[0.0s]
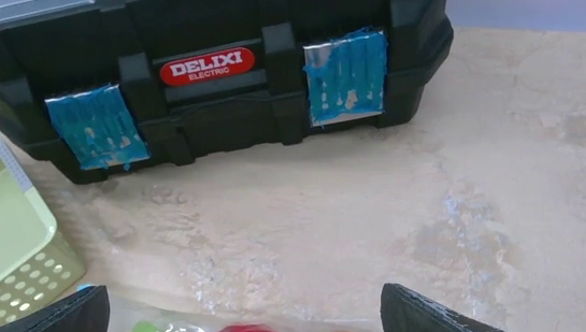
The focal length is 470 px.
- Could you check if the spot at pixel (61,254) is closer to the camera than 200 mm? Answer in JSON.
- {"estimate": false}
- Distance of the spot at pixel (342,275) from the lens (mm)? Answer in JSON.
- {"estimate_mm": 421}
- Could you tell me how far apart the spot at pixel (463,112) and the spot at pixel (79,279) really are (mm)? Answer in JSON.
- {"estimate_mm": 430}
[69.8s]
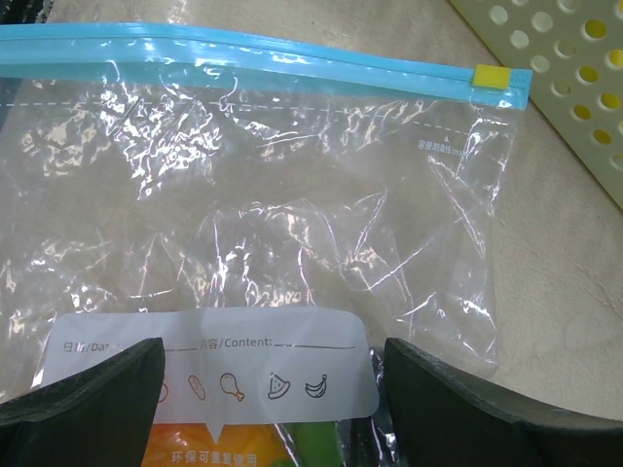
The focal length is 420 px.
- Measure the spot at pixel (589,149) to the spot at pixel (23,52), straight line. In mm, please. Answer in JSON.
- {"estimate_mm": 251}
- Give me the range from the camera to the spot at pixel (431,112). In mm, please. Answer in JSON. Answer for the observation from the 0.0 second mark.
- {"estimate_mm": 517}
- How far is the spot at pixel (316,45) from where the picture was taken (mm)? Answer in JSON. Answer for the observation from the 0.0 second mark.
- {"estimate_mm": 379}
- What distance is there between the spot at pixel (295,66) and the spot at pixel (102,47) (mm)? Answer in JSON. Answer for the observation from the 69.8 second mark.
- {"estimate_mm": 71}
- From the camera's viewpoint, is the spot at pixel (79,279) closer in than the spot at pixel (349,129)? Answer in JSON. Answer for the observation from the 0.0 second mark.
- {"estimate": true}
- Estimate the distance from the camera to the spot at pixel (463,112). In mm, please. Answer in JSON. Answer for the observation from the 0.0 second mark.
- {"estimate_mm": 514}
